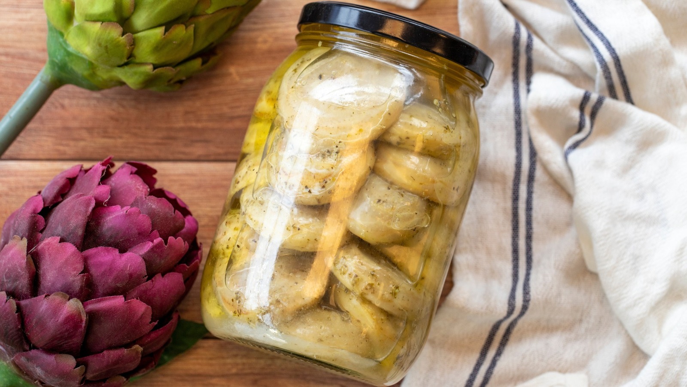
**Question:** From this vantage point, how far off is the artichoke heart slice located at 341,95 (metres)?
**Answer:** About 0.345 m from the camera.

